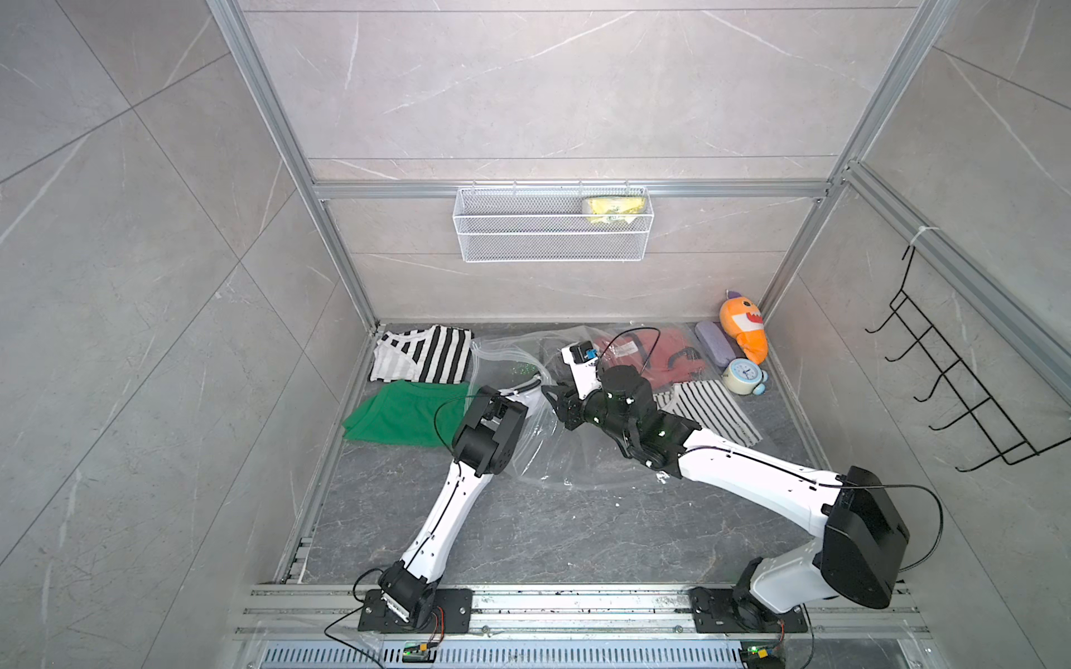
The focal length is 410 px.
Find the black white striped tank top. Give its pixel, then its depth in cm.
(437, 353), 114.3 cm
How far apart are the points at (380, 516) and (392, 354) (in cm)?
44.7
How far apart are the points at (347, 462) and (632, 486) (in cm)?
65.9
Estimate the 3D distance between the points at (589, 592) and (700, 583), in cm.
21.6
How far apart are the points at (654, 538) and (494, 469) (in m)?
0.40
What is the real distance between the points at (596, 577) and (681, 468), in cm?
36.3
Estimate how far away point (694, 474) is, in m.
0.56
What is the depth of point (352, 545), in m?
0.83
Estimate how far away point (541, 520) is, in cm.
85.6
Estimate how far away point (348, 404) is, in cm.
110.8
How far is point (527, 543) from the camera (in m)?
0.83
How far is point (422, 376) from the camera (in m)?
1.09
